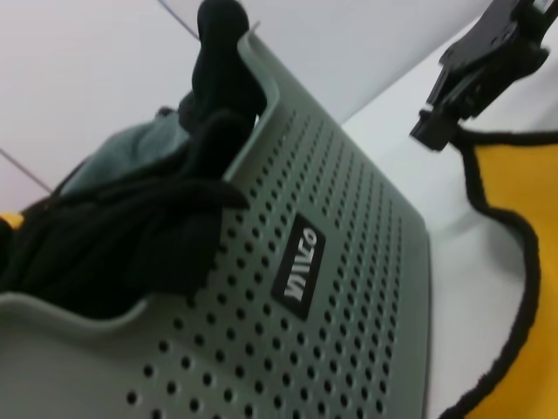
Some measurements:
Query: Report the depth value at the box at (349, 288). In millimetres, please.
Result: Estimated at 251 mm.
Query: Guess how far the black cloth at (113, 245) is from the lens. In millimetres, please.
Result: Somewhere near 162 mm.
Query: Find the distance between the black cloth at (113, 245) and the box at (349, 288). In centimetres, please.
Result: Approximately 12.6 cm.
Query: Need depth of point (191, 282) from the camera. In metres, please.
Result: The depth is 0.167 m.
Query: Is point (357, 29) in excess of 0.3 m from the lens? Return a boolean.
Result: true
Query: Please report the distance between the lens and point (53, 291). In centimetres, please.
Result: Roughly 15.7 cm from the viewpoint.
